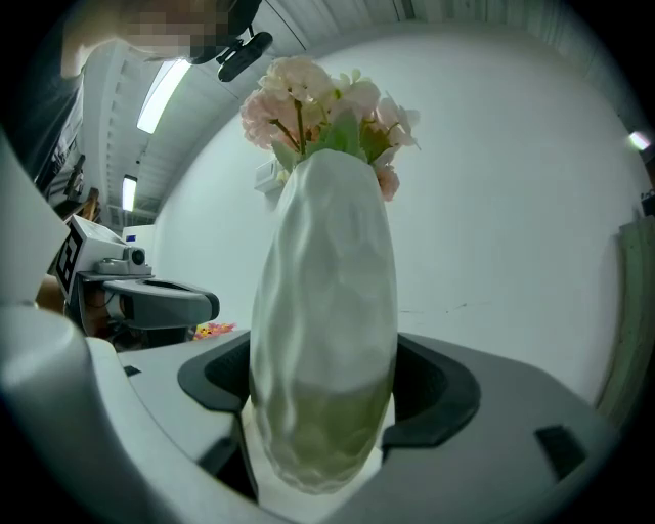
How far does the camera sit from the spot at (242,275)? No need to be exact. approximately 53 centimetres
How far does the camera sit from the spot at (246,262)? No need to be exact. approximately 52 centimetres
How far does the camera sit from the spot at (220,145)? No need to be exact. approximately 80 centimetres
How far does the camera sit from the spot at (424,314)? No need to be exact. approximately 28 centimetres
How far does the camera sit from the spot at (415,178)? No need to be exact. approximately 31 centimetres
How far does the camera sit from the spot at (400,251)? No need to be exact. approximately 31 centimetres
